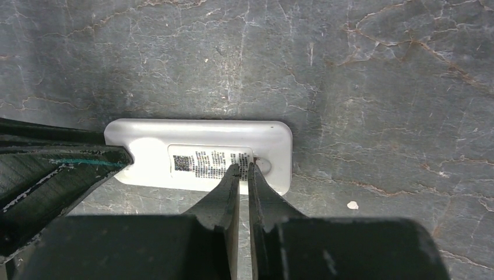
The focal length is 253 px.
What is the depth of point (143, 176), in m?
0.178
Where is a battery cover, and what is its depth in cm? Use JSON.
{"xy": [245, 150], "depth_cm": 15.2}
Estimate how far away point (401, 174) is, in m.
0.155
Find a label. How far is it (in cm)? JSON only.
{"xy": [209, 163], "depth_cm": 16.0}
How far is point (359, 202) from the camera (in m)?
0.167
